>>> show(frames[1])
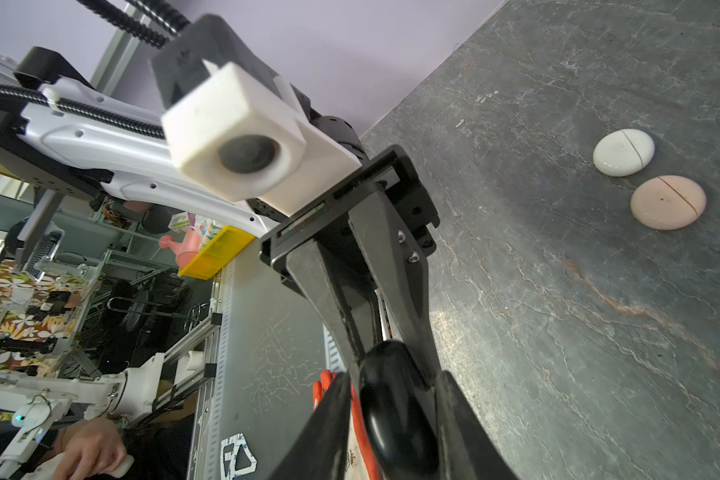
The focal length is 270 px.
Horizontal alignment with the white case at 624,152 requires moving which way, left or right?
right
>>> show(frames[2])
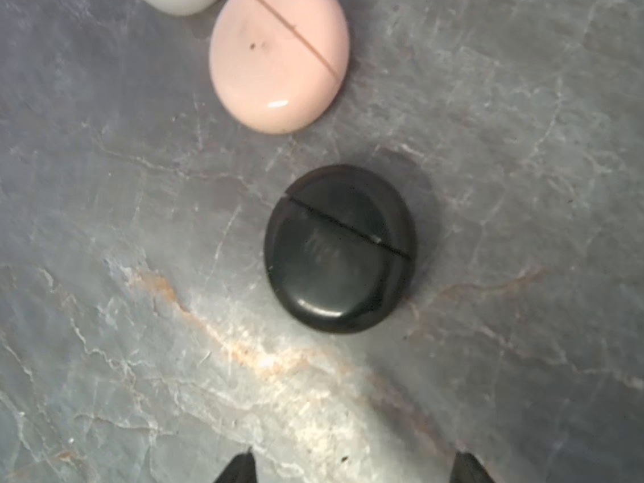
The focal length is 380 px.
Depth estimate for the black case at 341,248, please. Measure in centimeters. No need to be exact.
11 centimeters
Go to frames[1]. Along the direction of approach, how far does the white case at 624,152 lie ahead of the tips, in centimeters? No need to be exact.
23 centimeters
